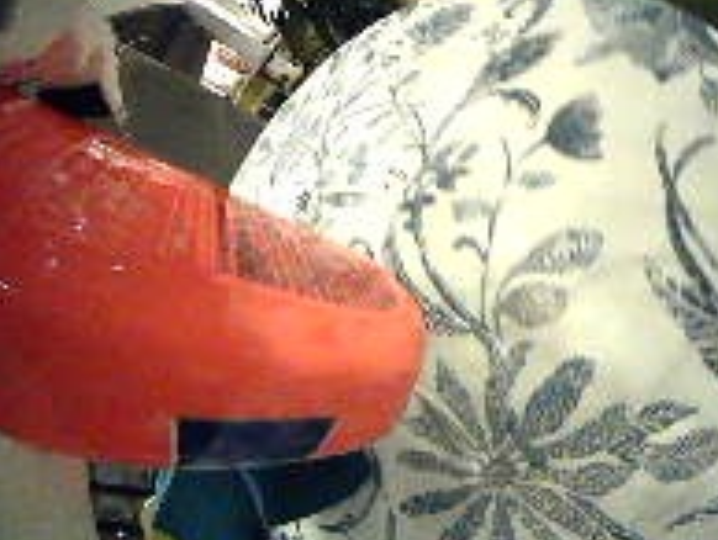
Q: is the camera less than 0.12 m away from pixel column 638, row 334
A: Yes
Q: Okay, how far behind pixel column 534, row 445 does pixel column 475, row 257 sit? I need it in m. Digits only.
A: 0.042
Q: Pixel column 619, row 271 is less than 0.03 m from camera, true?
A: No
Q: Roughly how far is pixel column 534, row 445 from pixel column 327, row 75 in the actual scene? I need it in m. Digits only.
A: 0.476
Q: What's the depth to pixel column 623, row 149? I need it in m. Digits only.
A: 0.077
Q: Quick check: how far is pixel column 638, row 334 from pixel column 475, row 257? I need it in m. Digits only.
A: 0.075
